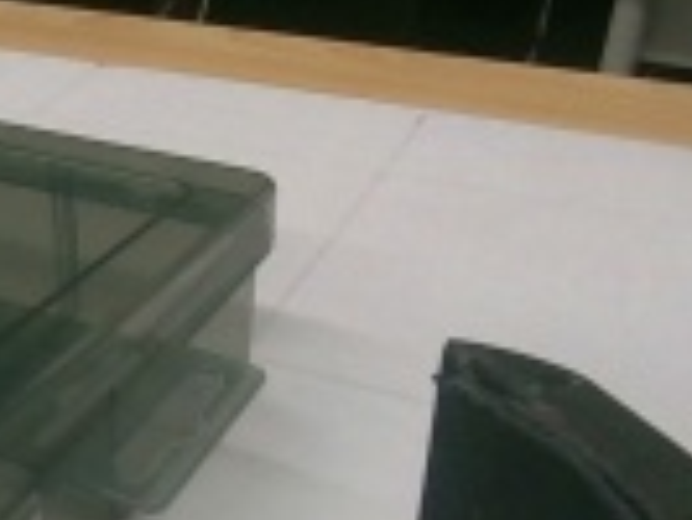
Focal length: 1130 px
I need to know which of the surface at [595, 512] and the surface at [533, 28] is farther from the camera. The surface at [533, 28].
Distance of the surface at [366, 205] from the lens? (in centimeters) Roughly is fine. 33 cm.
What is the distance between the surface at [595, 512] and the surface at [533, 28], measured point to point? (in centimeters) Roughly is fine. 166 cm.
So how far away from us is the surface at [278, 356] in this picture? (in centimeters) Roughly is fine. 27 cm.
